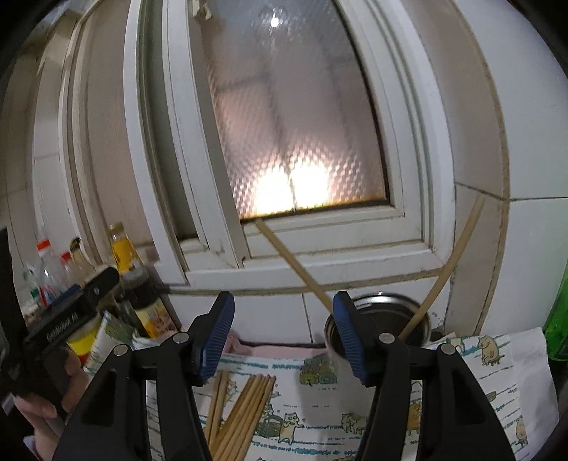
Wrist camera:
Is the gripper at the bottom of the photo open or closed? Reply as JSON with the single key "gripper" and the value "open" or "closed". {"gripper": "open"}
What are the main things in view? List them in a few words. Window, metal cup, wooden sticks, patterned cloth, bottles, black gripper
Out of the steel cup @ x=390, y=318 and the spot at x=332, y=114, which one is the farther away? The spot at x=332, y=114.
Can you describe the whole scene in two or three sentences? Black gripper fingers reach over a surface covered with a white cloth printed with small animals and greenery. A shiny metal cup holds two thin wooden sticks, and more sticks lie on the cloth nearby. Behind them is a white-framed window with textured glass set in a tiled wall, with bottles at the left and part of a hand near black equipment.
